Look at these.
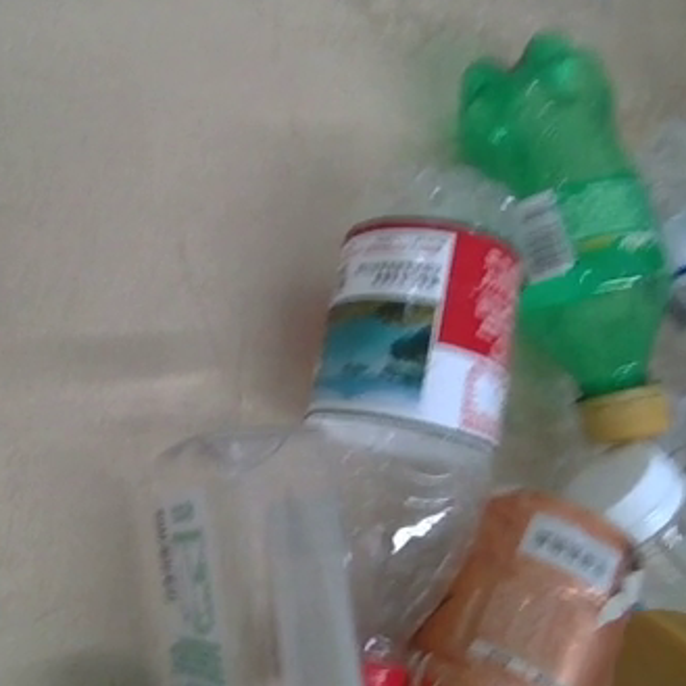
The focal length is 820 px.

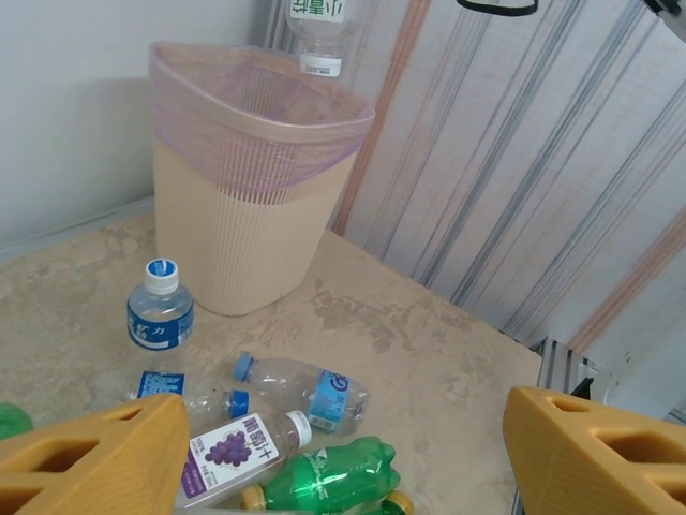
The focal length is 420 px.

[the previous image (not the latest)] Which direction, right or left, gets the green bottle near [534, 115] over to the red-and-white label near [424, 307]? left
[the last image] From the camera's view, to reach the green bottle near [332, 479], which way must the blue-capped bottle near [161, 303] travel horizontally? right
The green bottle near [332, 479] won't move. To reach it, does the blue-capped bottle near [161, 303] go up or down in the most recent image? down
